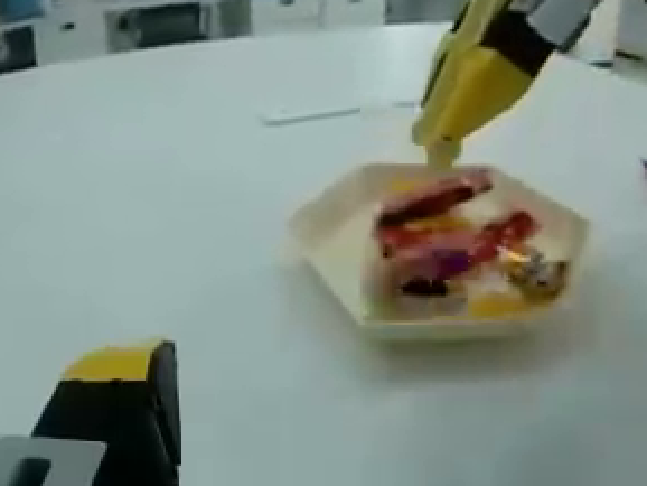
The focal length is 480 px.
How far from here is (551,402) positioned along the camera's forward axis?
0.746ft

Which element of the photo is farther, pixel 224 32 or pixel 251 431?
pixel 224 32

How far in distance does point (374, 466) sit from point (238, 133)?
0.44m

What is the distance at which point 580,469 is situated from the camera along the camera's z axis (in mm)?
190

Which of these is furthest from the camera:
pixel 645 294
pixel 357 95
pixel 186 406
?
pixel 357 95

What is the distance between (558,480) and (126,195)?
419 mm

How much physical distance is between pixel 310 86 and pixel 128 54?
545 millimetres

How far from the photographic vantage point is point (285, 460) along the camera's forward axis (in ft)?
0.71

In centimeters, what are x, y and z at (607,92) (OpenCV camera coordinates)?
(49.5, -25.4, 69.1)

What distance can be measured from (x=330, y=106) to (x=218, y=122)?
0.516 feet

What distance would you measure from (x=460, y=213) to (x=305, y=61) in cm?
60.4

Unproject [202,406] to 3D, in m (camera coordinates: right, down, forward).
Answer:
(-0.070, 0.090, 0.245)

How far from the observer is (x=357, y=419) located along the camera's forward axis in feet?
0.78

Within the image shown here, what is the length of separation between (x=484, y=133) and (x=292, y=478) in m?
0.47

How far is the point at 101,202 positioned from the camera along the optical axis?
1.400ft

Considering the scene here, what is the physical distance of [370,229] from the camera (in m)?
0.37

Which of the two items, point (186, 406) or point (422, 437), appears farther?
point (186, 406)

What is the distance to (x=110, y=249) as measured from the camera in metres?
0.37

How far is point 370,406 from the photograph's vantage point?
242 mm

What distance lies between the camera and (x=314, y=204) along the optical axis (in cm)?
35.3

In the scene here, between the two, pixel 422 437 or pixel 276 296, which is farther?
pixel 276 296

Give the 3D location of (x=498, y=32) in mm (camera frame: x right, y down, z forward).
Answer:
(80, -98, 194)

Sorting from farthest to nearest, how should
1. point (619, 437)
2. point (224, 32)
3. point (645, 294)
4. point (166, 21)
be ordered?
point (166, 21) > point (224, 32) > point (645, 294) > point (619, 437)
